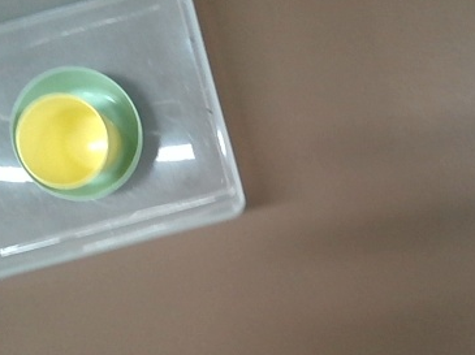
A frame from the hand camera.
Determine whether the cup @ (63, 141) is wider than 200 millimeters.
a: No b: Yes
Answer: a
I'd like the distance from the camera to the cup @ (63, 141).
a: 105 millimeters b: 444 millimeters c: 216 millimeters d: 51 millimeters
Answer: b
